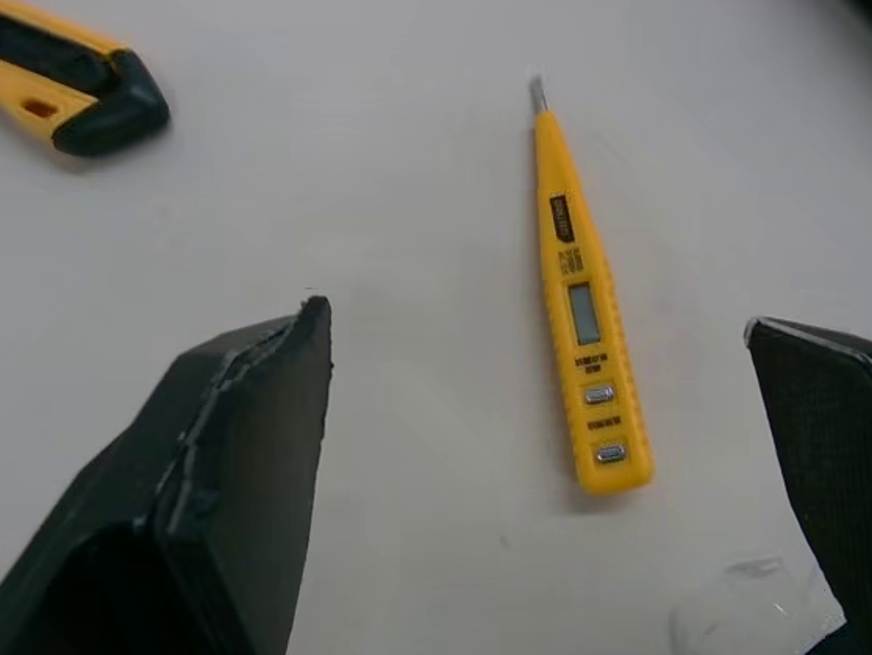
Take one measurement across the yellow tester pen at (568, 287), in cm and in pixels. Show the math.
Actual size ≈ 1.9 cm
Endpoints: (544, 293), (611, 278)
Apparent size = √((611 − 544)² + (293 − 278)²) = 69 px
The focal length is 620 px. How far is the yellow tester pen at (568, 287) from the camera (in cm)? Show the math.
Depth = focal length × actual size / apparent size = 620 × 1.9 / 69 = 17.1 cm
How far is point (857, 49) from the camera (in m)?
0.203
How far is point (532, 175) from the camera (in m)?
0.190
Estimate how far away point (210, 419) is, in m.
0.061
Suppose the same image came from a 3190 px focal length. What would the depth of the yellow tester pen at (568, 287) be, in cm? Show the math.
Depth = focal length × actual size / apparent size = 3190 × 1.9 / 69 = 87.8 cm
